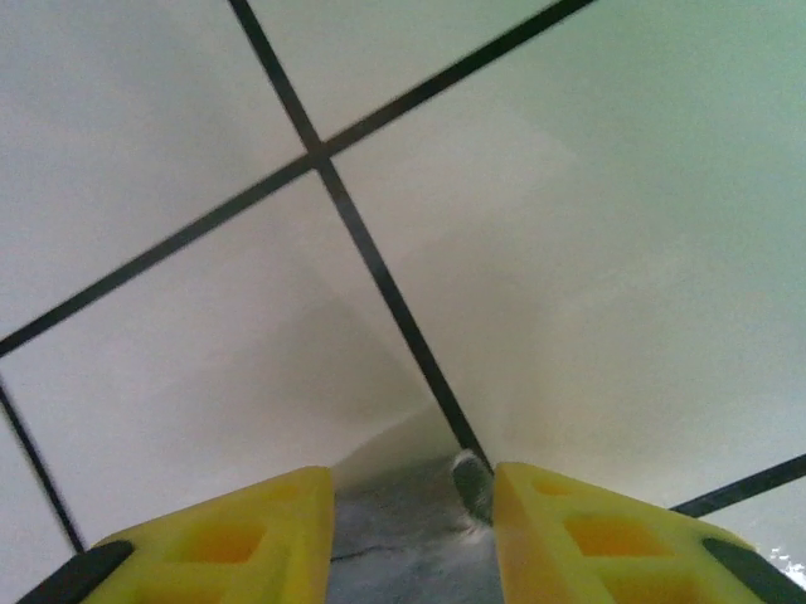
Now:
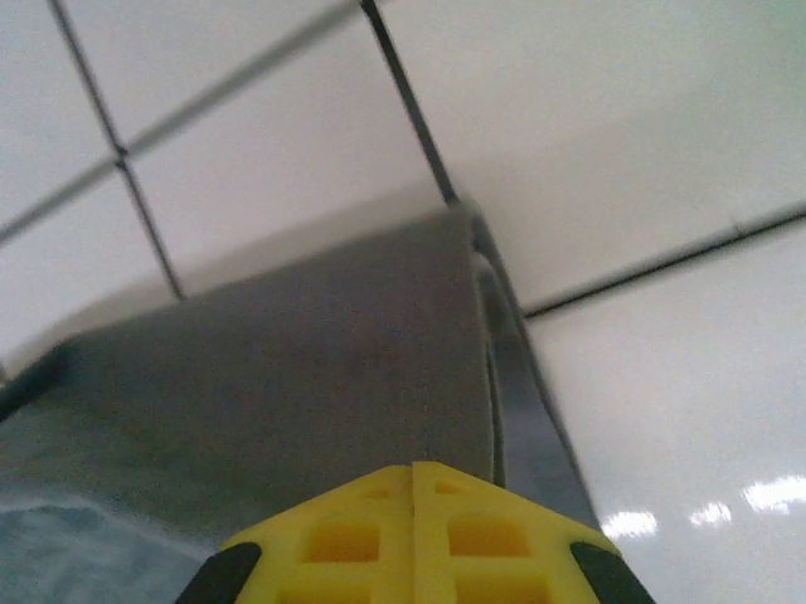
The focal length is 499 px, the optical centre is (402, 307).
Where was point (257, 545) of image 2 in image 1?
on the gripper
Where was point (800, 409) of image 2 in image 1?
out of view
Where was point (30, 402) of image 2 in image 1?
out of view
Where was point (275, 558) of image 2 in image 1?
on the gripper
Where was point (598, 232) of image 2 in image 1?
out of view
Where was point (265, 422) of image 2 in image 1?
out of view
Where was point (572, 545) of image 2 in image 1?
on the gripper
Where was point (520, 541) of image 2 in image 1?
on the gripper
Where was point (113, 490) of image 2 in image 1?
out of view
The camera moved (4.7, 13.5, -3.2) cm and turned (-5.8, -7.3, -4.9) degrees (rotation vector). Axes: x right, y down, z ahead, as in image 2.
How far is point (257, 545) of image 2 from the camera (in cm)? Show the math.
Match in image 1: it moves with the camera, so can't triangulate
Depth by eye ≈ 6.4 cm
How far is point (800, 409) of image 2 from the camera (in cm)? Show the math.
Match in image 1: out of view, so can't triangulate
Depth by eye ≈ 12.2 cm
